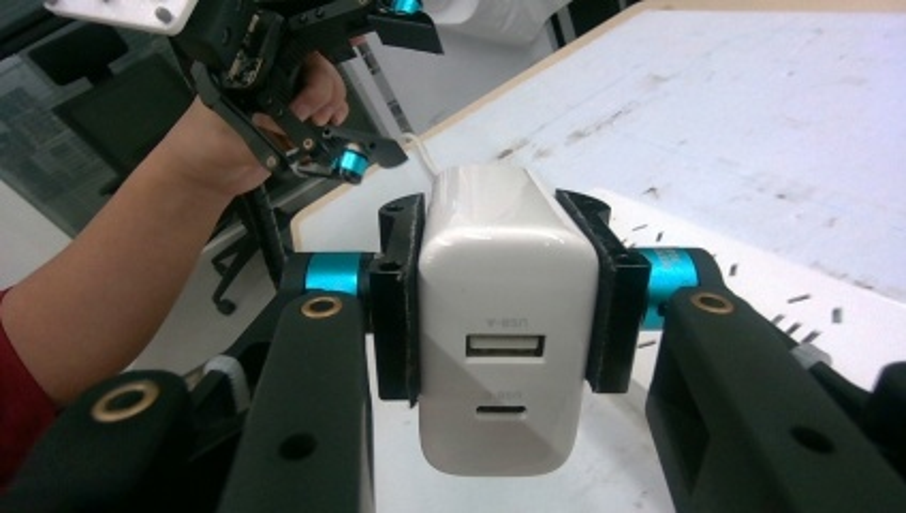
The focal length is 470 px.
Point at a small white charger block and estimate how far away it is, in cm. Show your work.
Location: (507, 261)
Edges: (419, 320), (590, 320)
Apparent size = 590 − 419 = 171 px
Actual size ≈ 3.2 cm
Distance from the camera = focal length × actual size / apparent size = 470 × 3.2 / 171 = 8.8 cm
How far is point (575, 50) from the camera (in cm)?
57.4
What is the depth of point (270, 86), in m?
0.253
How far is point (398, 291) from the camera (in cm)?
8.3
